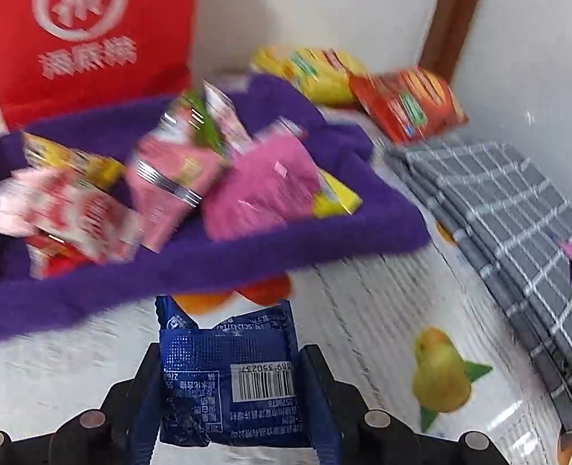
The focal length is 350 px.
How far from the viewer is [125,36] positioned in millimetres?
279

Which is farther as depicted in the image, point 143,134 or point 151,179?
point 143,134

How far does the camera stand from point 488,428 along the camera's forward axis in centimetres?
18.7

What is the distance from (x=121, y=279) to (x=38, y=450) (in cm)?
13.9

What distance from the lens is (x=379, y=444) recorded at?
6.8 cm

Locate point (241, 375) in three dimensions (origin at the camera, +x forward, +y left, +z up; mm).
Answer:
(99, 13, -43)

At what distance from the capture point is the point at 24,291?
0.158m

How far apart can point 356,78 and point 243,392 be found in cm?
42.3

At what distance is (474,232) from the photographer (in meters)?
0.289

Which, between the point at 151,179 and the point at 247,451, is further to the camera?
the point at 151,179

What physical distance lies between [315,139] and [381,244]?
4.89 inches

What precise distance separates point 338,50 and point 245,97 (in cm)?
21.2

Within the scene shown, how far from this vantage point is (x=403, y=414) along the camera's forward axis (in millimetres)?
188

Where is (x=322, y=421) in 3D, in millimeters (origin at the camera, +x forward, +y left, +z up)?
(85, -12, -51)

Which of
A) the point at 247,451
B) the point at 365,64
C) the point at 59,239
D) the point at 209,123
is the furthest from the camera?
the point at 365,64

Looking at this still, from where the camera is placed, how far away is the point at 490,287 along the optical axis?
27.2 cm

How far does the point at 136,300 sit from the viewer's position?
0.201m
